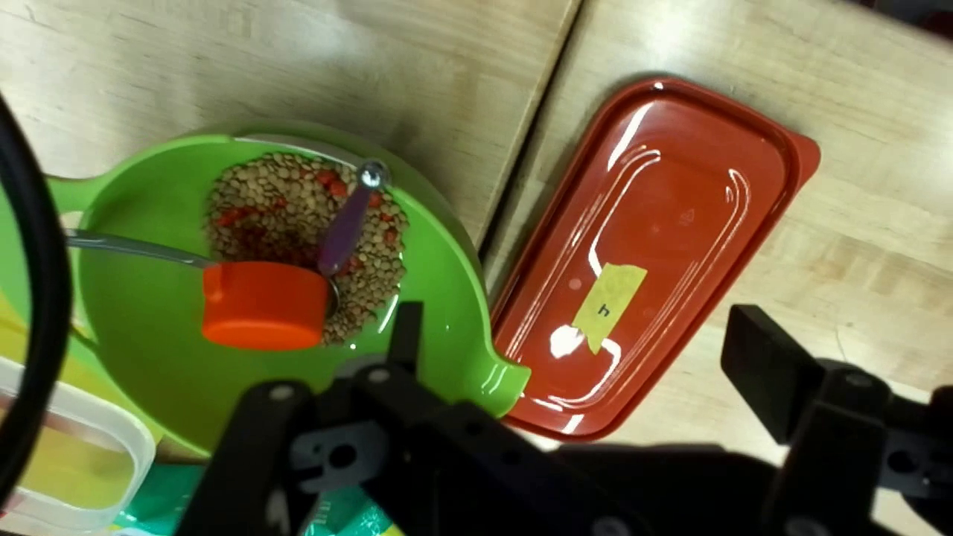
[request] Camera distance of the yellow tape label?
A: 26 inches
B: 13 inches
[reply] B
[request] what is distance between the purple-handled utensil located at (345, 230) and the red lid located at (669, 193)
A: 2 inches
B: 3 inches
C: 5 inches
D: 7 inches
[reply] D
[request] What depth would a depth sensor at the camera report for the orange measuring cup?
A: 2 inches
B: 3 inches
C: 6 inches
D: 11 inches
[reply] D
